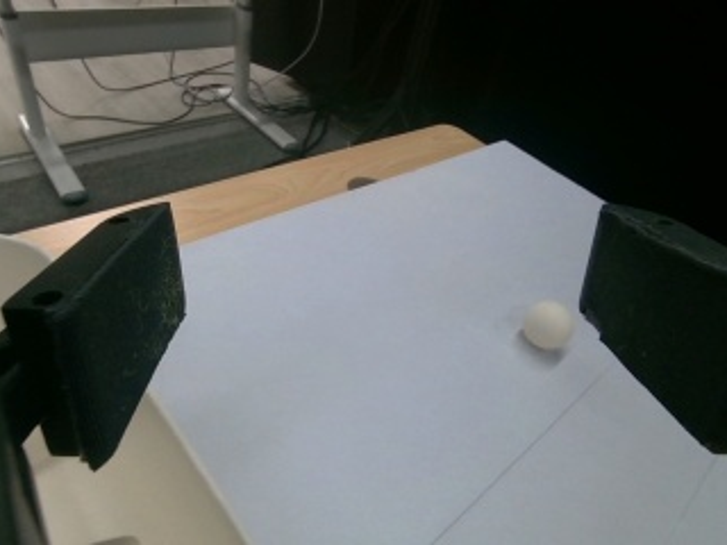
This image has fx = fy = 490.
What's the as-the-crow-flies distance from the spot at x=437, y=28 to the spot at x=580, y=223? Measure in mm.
1198
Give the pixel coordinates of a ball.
x=548, y=325
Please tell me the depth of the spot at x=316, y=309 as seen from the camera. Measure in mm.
399
